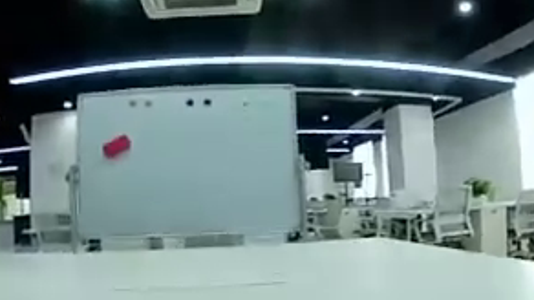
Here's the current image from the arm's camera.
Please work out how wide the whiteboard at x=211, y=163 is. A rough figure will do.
Best guess: 0.6 m.
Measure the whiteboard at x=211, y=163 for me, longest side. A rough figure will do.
Looks like 0.9 m.
